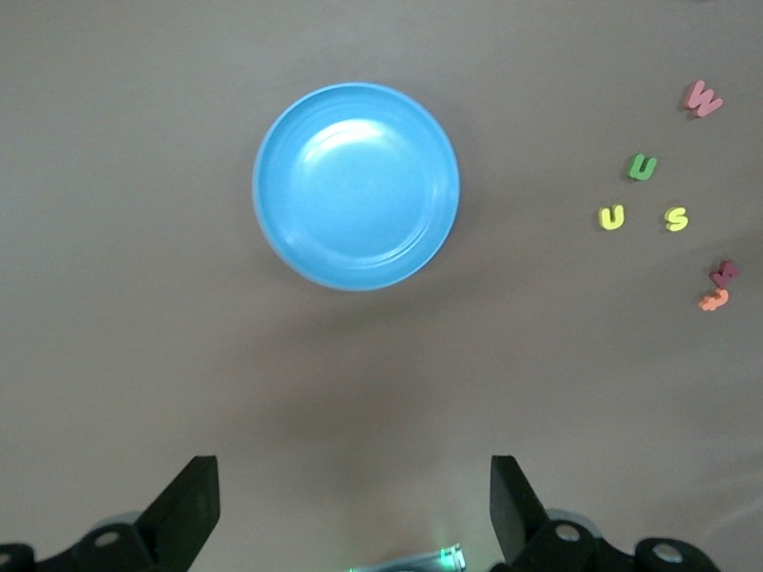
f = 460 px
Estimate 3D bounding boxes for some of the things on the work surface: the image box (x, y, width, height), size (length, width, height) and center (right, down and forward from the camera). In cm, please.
blue plate: [253, 83, 206, 208], [19.3, 19.3, 2.2], [-2.4, -9.4, 46.1] cm

